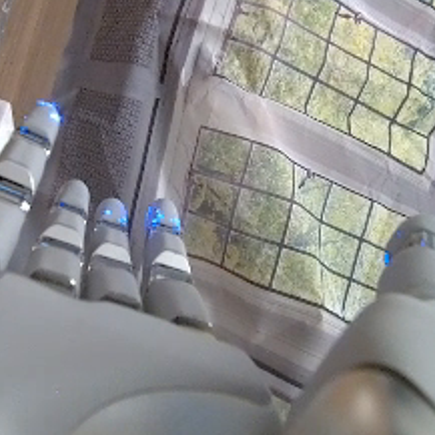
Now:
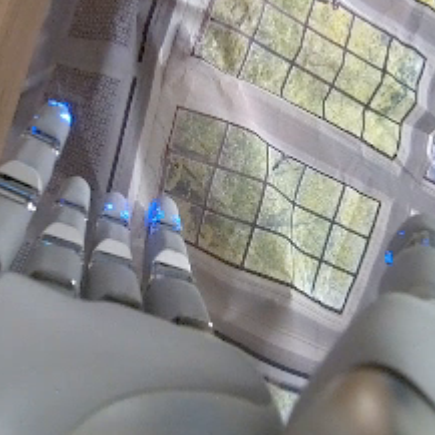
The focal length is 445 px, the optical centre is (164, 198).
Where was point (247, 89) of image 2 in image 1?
[271, 107]
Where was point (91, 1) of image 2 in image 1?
[112, 24]
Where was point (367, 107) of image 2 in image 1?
[393, 121]
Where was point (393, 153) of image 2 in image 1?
[422, 167]
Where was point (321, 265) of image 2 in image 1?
[351, 284]
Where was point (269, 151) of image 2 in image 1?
[295, 169]
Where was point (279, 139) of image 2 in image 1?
[305, 156]
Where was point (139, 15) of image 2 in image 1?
[160, 36]
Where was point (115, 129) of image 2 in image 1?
[138, 151]
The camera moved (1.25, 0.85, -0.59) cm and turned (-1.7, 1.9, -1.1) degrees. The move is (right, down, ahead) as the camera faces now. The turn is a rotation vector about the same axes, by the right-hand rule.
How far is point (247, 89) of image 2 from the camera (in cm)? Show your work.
Same point in image 1: (271, 107)
Lens distortion: small, but non-square pixels can throw off triangulation
Depth by eye ≈ 59.7 cm
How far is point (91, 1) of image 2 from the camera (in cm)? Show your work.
Same point in image 1: (112, 24)
Lens distortion: small, but non-square pixels can throw off triangulation
Depth by eye ≈ 60.7 cm
